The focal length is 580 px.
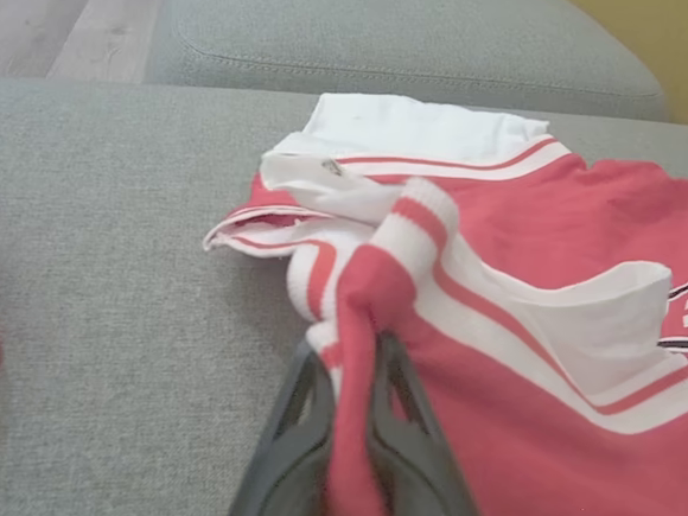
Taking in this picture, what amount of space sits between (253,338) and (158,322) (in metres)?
0.04

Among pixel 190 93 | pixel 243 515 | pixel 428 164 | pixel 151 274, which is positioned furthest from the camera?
pixel 190 93

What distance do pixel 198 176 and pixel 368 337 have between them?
0.21m

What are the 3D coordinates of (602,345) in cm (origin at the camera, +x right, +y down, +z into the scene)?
(7.5, 2.5, 16.6)

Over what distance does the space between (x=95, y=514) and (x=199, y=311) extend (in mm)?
80

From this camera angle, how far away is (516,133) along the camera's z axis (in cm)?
32.3

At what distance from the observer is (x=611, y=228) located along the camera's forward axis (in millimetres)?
275

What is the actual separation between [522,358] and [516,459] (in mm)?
21

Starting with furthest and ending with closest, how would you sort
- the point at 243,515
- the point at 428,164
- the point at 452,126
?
the point at 452,126 > the point at 428,164 > the point at 243,515

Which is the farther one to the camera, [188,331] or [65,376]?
[188,331]

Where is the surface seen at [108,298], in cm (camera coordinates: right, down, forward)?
(-8.7, 1.5, 21.4)

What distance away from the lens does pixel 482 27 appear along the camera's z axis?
63.0 cm

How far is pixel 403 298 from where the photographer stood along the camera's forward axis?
10.5 cm

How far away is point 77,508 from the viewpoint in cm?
15.5

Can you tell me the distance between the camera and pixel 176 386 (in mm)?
189

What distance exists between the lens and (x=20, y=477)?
160 millimetres

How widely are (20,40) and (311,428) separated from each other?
1.50m

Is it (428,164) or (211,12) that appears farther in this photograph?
(211,12)

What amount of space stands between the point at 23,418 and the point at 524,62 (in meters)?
0.57

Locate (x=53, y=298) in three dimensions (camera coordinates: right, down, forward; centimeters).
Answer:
(-10.6, 1.5, 21.2)

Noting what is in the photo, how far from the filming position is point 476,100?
1.928ft

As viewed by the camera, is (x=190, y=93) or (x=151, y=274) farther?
(x=190, y=93)

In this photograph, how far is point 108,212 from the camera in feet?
0.84
